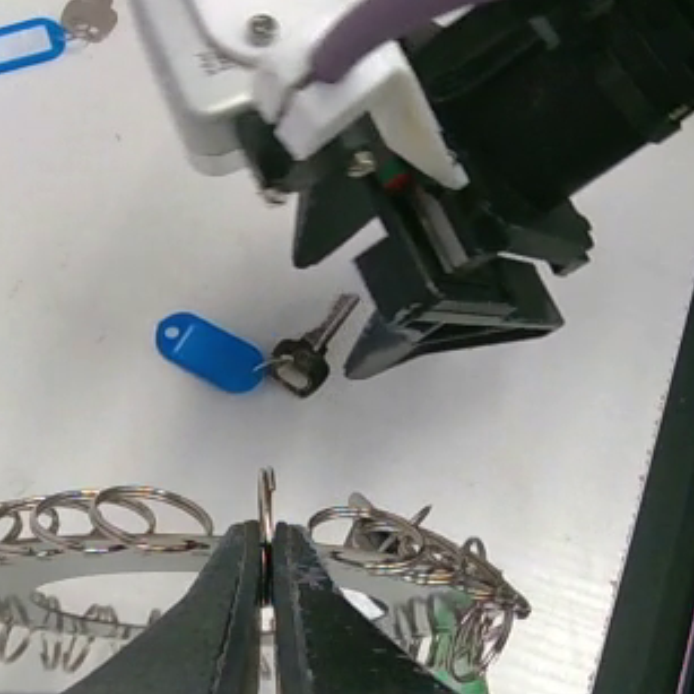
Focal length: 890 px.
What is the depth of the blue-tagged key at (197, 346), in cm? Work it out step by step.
Actual span ≈ 4.8 cm
Endpoints: (158, 325), (260, 379)
Apparent span = √((260 - 158)² + (379 - 325)²) = 115 px
Distance = focal length · actual span / apparent span = 890 · 4.8 / 115 = 37.1 cm
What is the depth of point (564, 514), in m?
0.344
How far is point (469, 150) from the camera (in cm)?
21.7
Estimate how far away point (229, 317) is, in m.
0.367
